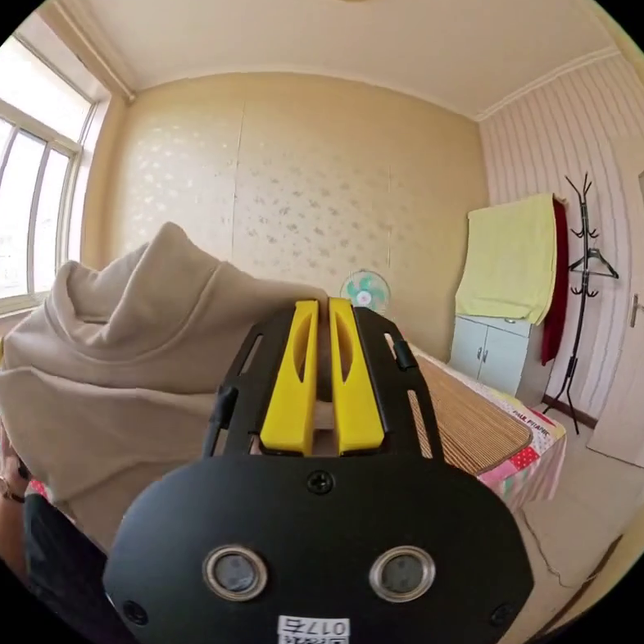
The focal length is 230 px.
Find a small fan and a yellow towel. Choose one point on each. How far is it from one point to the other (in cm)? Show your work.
Small fan: pixel (365, 289), depth ≈ 186.0 cm
Yellow towel: pixel (508, 265), depth ≈ 170.0 cm
Difference across the image ≈ 140.8 cm
Depth difference = 186.0 - 170.0 = 16.0 cm
Straight-line distance = √(difference across the image² + depth difference²) = √(140.8² + 16.0²) = 141.7 cm
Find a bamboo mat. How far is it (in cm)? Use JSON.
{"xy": [459, 412], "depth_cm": 73.4}
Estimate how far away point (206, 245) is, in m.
1.90
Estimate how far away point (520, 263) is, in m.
1.57
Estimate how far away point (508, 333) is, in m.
1.59
